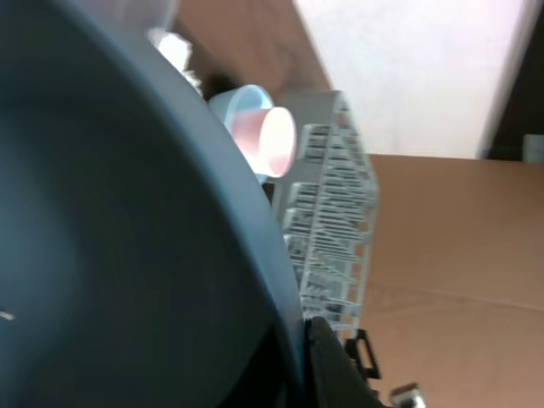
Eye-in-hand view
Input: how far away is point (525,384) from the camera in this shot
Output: 86.0 centimeters
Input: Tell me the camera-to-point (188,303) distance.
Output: 12.3 centimeters
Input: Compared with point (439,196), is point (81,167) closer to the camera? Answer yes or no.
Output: yes
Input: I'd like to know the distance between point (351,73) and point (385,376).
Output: 79.4 centimeters
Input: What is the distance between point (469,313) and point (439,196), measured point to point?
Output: 34.0 centimeters
